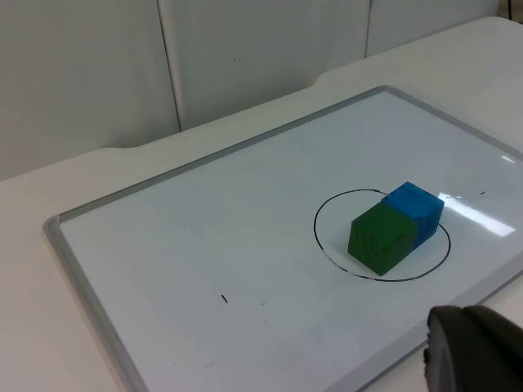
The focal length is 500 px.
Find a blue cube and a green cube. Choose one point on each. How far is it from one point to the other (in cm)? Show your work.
Blue cube: pixel (417, 207), depth ~ 52.8 cm
Green cube: pixel (379, 238), depth ~ 50.1 cm
Difference across the image ~ 5.5 cm
Depth difference = 52.8 - 50.1 = 2.7 cm
Total distance = sqrt(difference across the image**2 + depth difference**2) = sqrt(5.5**2 + 2.7**2) = 6.1 cm
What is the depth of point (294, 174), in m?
0.667
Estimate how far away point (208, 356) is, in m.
0.459
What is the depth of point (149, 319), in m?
0.494
